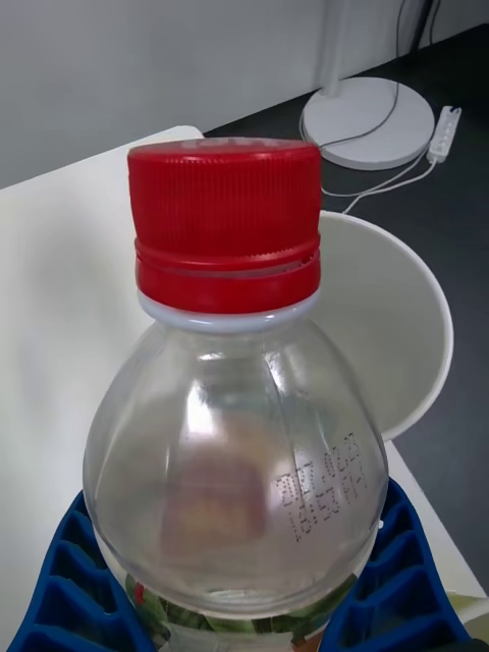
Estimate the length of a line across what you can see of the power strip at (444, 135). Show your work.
Real size ≈ 8.0 cm
Edges: (435, 132), (454, 138)
Size in pixels = √((454 - 435)² + (138 - 132)²) = 20 px
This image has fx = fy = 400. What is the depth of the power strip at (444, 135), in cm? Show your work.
Distance = focal length · real size / size in pixels = 400 · 8.0 / 20 = 160.0 cm
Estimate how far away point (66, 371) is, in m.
0.56
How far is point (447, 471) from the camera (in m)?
1.07
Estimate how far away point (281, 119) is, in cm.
189.5
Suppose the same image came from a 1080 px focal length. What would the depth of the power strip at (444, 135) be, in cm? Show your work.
Distance = focal length · real size / size in pixels = 1080 · 8.0 / 20 = 432.0 cm
